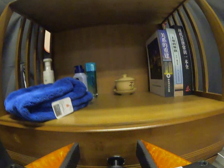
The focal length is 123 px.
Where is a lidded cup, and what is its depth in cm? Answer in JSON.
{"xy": [124, 84], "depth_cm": 45.2}
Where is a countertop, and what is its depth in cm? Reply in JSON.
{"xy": [149, 109], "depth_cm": 24.3}
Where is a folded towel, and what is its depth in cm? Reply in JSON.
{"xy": [47, 100], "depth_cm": 20.7}
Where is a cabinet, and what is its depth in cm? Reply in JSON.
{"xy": [111, 139], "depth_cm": 17.8}
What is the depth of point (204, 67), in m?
0.265
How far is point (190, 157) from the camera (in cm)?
17.9
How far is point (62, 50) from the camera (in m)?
0.548
